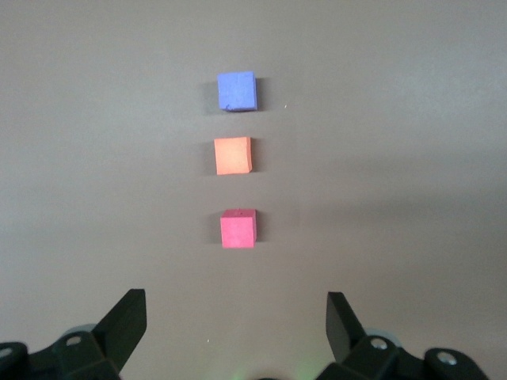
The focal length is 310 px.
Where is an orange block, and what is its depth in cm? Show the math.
Position in the image: (233, 155)
Opposite edges: (215, 157), (251, 154)
Size in pixels = √((251 - 215)² + (157 - 154)²) = 36 px
Physical size ≈ 6.3 cm
Distance from the camera = focal length × physical size / size in pixels = 310 × 6.3 / 36 = 54.2 cm
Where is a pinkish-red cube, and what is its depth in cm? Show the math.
Position in the image: (238, 229)
Opposite edges: (220, 228), (256, 228)
Size in pixels = 256 - 220 = 36 px
Physical size ≈ 6.6 cm
Distance from the camera = focal length × physical size / size in pixels = 310 × 6.6 / 36 = 56.8 cm
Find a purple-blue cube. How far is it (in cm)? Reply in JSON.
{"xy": [237, 91], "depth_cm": 52.2}
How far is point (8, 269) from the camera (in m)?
0.690
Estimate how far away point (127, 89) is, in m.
0.591
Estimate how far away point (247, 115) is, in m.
0.584
